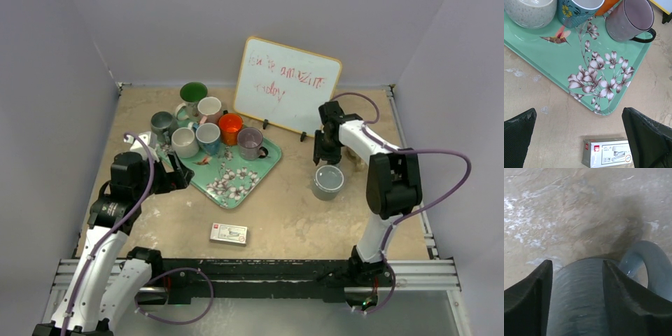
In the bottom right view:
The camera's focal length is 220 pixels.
> Is the surface at (569, 266) nearer to the camera than the surface at (644, 196), or the other way round?
The surface at (644, 196).
> Is the surface at (540, 229) nearer to the camera than the surface at (551, 184), or the other way round?
The surface at (551, 184).
> How much distance lies between the surface at (551, 184) and the surface at (509, 219), point to point, in centimetres? Roughly is fine.
4 centimeters.
> Camera distance of the surface at (546, 205), in centimetres? Roughly is fine.
16 centimeters.
> How far from the camera would you say the surface at (509, 219) is, in centimetres? Roughly is fine.
17 centimeters.
